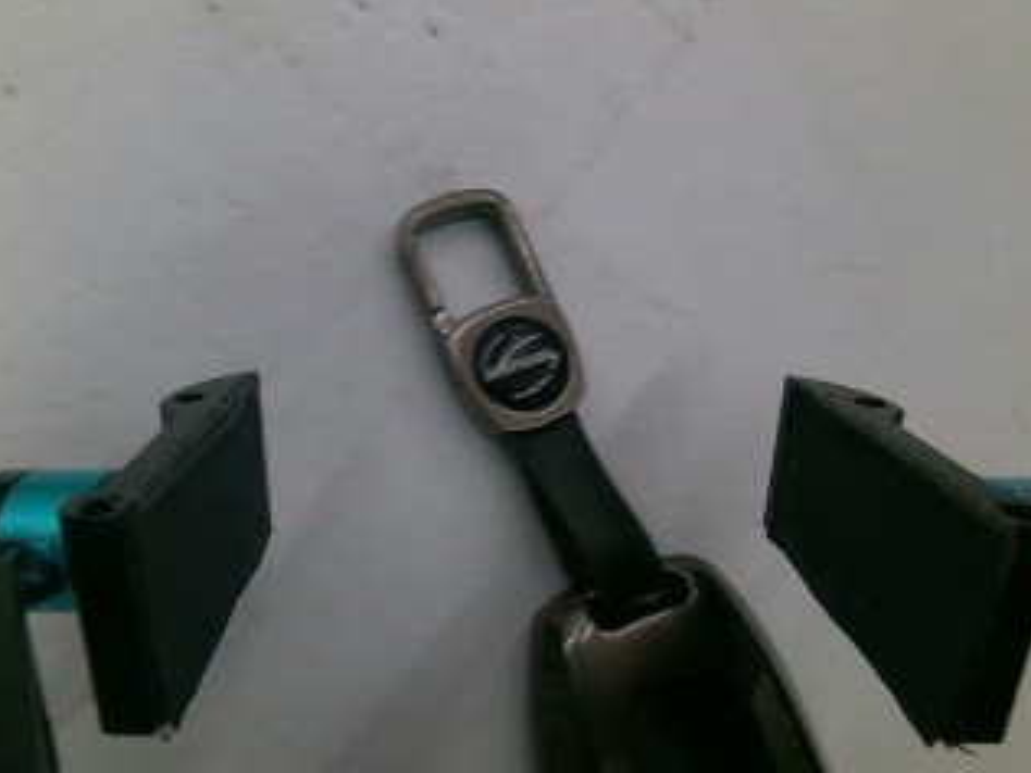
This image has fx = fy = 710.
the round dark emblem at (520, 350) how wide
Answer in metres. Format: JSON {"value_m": 0.015}
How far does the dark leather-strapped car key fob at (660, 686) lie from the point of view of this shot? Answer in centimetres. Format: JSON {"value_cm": 10.1}
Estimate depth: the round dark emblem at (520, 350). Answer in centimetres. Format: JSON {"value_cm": 11.5}
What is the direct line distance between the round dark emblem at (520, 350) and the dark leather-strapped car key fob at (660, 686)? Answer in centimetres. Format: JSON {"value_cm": 5.4}
